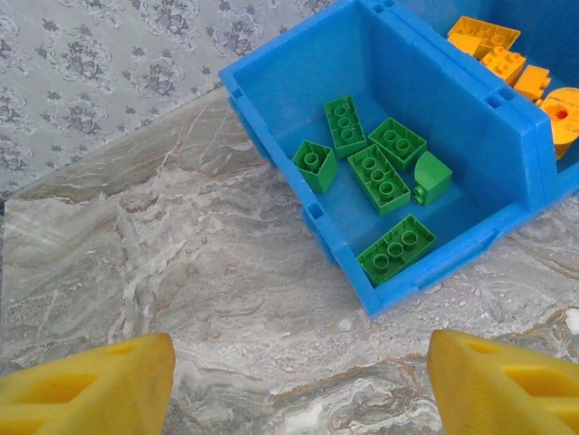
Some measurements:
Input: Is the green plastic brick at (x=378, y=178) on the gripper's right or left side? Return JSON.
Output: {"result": "right"}
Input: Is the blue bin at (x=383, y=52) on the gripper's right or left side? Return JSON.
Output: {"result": "right"}
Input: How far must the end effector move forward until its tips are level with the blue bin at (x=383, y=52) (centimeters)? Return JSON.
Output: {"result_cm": 29.7}
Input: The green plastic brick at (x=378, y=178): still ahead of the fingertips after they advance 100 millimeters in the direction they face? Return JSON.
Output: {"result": true}
